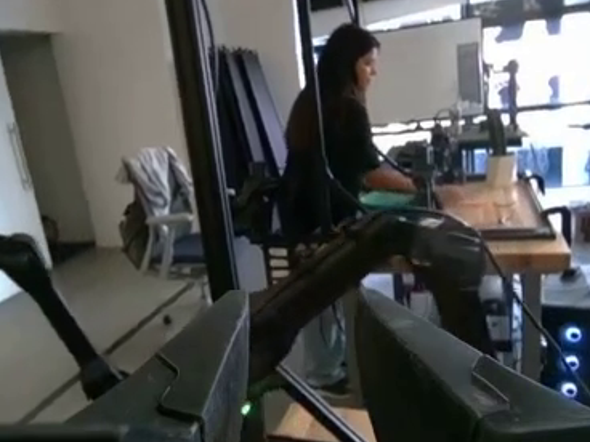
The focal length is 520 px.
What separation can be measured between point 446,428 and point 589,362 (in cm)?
248.3

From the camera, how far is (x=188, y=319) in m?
3.370

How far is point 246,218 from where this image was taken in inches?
84.31

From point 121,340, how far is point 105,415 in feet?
10.845

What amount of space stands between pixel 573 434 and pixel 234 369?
1.86 inches

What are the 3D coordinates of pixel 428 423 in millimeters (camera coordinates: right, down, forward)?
(19, 28, 73)

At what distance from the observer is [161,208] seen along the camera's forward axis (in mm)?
2946

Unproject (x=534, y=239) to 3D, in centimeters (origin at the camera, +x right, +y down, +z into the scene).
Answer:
(81.5, 6.4, 182.8)

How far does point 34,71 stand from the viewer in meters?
4.371

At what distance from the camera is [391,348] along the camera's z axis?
8.6 centimetres

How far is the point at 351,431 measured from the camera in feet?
2.571

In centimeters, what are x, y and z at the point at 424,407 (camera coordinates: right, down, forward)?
(1.8, 2.7, 7.5)

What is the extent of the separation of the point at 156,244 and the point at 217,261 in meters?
2.354

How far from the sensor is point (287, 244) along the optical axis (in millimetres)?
2071

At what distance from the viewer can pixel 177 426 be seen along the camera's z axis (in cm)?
5.5

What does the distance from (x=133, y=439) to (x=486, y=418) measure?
43 mm

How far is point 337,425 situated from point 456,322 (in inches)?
11.13

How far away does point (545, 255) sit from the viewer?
1687 millimetres
